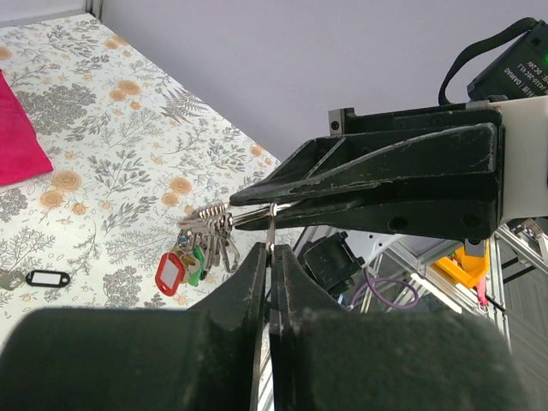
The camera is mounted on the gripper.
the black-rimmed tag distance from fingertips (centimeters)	42
